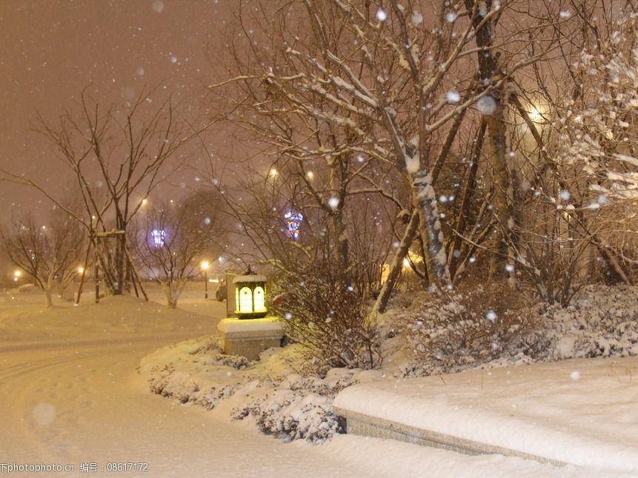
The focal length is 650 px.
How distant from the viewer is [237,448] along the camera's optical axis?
7089 millimetres

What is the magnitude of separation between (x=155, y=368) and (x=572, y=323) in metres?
7.40

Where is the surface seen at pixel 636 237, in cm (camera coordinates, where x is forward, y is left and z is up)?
(847, -419, 2)

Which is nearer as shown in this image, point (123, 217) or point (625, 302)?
point (625, 302)

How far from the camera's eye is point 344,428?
279 inches

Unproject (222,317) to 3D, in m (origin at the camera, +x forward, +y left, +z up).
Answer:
(27.48, 4.07, -3.34)

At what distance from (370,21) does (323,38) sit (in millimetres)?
1120

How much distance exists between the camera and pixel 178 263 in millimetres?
33271

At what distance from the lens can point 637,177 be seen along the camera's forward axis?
6543 mm

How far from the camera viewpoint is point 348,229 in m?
19.2

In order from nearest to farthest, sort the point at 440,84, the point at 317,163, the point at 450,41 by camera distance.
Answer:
the point at 450,41 → the point at 440,84 → the point at 317,163

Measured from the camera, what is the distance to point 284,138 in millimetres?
14534

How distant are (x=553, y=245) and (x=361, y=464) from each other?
643 centimetres

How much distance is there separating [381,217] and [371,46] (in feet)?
37.3

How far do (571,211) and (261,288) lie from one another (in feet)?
19.6

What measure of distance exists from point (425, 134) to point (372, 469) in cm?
634

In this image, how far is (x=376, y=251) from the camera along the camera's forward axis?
58.2ft

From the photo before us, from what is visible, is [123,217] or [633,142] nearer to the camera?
[633,142]

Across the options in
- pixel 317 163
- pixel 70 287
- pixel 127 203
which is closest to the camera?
pixel 317 163

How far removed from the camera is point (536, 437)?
5.04 meters

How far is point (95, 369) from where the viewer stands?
1359cm

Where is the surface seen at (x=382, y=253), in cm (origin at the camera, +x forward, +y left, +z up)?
(1784, -176, -40)

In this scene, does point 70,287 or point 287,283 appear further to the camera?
point 70,287
